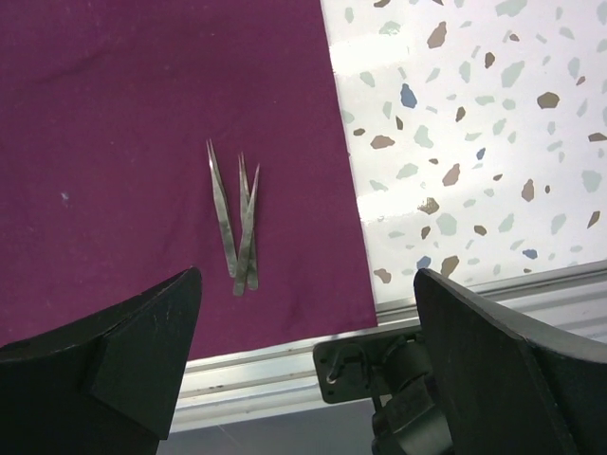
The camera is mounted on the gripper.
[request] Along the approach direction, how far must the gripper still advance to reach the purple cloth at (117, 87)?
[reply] 21.7cm along the approach axis.
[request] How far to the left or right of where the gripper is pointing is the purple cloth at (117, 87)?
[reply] Something like 16.5cm to the left.
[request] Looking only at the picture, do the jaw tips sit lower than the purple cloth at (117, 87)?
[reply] Yes.
